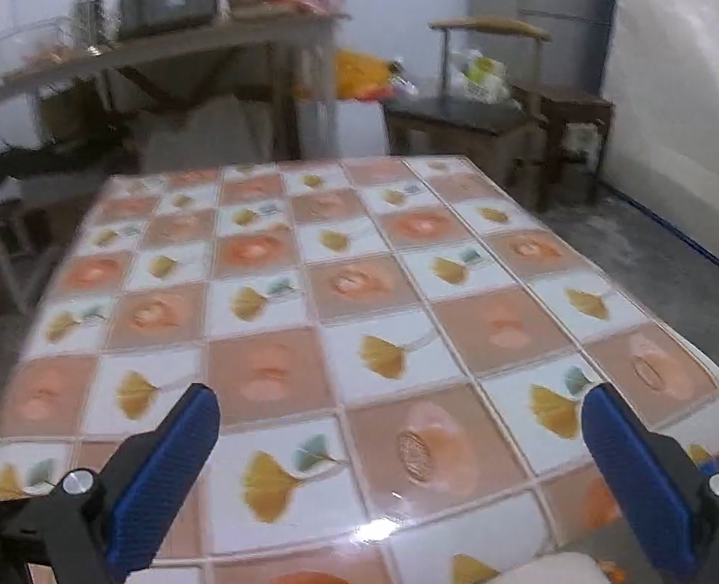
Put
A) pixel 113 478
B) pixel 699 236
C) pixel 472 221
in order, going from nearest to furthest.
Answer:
1. pixel 113 478
2. pixel 472 221
3. pixel 699 236

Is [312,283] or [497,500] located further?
[312,283]

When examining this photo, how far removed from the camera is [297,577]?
210 mm

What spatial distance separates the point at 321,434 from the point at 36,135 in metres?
1.869

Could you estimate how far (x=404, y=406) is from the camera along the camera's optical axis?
0.310 metres

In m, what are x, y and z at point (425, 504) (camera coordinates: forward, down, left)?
(0.245, 0.127, -0.037)

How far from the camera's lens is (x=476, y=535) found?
0.225 meters

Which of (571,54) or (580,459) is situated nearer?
(580,459)

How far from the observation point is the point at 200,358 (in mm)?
356

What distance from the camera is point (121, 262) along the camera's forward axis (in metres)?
0.490

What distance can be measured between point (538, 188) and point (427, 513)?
162.8cm

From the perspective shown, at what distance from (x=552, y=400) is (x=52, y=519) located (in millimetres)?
313

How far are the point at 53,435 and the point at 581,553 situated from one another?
379 millimetres

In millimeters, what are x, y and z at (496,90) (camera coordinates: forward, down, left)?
(1807, -903, -607)

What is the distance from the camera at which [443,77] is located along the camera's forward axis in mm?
1542

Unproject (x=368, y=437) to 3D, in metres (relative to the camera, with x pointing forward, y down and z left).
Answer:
(0.289, 0.097, -0.005)

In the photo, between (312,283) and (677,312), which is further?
(677,312)

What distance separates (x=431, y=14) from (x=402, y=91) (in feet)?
1.831

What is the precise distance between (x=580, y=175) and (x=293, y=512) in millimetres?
2081

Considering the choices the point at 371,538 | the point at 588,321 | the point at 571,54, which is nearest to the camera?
the point at 371,538

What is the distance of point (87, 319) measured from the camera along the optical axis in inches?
15.60

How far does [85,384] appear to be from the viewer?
32.2 centimetres

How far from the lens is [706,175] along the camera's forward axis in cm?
123.4
